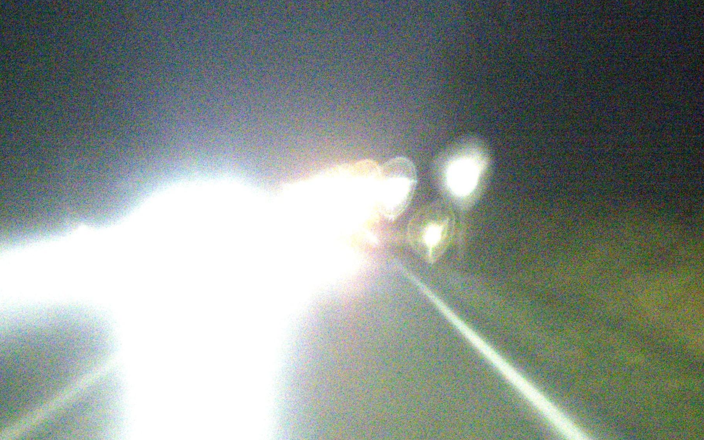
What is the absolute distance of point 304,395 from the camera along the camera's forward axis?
10.6 m

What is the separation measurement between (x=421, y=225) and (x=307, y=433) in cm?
2746

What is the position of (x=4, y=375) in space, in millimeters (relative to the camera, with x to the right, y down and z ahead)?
(-3044, 1358, 11701)

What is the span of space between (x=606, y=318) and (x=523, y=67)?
1633cm

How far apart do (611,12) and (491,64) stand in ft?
25.0

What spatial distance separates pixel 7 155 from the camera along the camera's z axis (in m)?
44.0

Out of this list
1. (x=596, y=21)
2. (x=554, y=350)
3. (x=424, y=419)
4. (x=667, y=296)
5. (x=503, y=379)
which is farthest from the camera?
(x=596, y=21)

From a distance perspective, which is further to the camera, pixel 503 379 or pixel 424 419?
pixel 503 379

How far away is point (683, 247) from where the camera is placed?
83.5ft

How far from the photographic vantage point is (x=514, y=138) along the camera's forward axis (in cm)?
3589

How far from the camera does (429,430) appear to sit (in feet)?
29.6

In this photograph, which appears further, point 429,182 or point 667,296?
point 429,182

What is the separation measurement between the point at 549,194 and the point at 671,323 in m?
17.1

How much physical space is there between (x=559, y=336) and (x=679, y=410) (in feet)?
17.1

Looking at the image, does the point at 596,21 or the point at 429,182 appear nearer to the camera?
the point at 429,182

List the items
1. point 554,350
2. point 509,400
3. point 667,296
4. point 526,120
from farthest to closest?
point 526,120 > point 667,296 > point 554,350 > point 509,400

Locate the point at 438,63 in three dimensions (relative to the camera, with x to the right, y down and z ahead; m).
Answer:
(2.32, -4.19, 36.02)

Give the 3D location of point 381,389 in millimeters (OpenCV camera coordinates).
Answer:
(245, 1384, 10999)

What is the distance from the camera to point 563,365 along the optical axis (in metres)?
13.0

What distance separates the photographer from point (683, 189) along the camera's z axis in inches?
1130

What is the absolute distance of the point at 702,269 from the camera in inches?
859

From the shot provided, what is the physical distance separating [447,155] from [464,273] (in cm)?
319

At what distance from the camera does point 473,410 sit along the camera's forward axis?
1000cm
